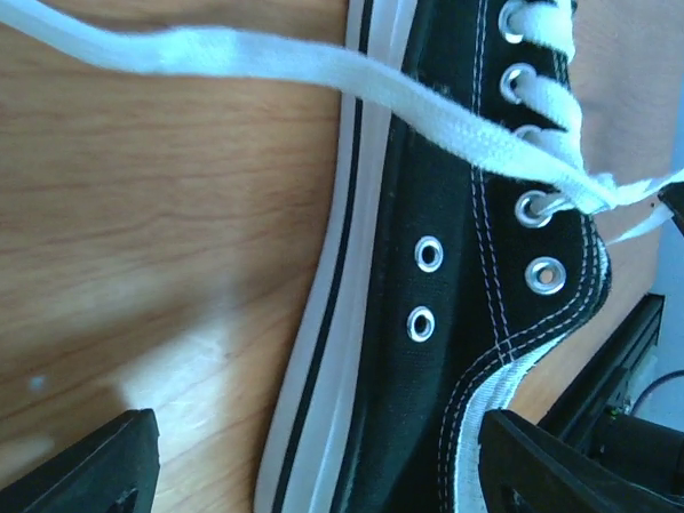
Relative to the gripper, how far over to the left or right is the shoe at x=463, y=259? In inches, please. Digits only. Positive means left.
-1.5
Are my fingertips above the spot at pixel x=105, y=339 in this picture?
No
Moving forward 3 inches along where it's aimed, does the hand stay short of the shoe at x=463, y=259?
No
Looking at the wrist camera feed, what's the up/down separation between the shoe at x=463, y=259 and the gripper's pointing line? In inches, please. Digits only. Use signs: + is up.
+0.9
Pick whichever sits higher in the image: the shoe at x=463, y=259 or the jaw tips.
The shoe at x=463, y=259
